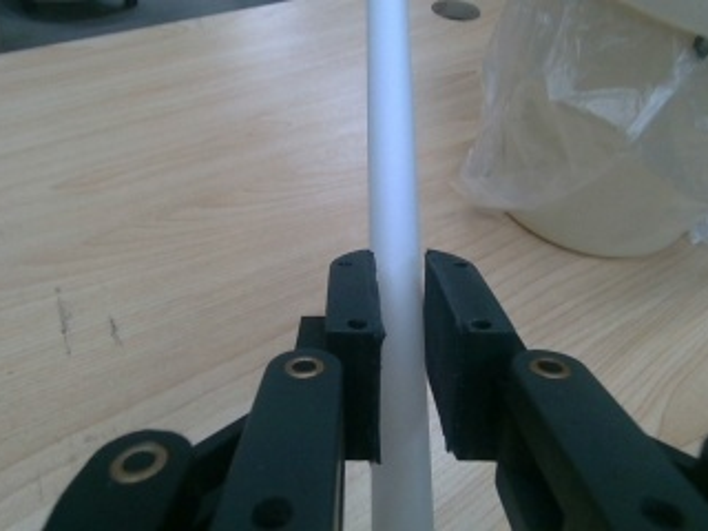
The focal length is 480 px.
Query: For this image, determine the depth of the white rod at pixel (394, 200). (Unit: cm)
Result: 10.7 centimeters
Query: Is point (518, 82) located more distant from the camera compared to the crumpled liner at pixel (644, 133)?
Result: yes
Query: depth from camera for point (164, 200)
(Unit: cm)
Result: 28.5 centimeters
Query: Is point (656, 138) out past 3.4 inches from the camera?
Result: yes
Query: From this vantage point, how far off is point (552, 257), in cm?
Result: 27.4 centimeters
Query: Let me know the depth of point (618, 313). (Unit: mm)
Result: 253 millimeters
